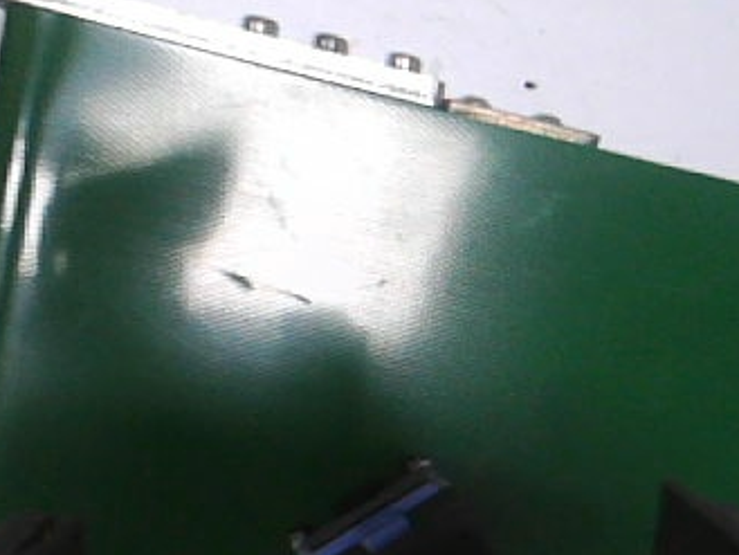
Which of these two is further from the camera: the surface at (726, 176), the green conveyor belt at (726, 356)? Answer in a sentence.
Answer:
In this photo, of the surface at (726, 176) and the green conveyor belt at (726, 356), the more distant one is the surface at (726, 176).
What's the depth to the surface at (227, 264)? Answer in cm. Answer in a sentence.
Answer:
The surface at (227, 264) has a depth from the camera of 20.2 cm.
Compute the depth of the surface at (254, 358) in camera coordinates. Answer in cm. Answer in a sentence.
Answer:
The range from the camera to the surface at (254, 358) is 20.4 cm.
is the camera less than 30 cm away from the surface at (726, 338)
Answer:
Yes.
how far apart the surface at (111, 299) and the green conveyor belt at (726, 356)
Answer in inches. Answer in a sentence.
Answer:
The straight-line distance between the surface at (111, 299) and the green conveyor belt at (726, 356) is 4.8 in.
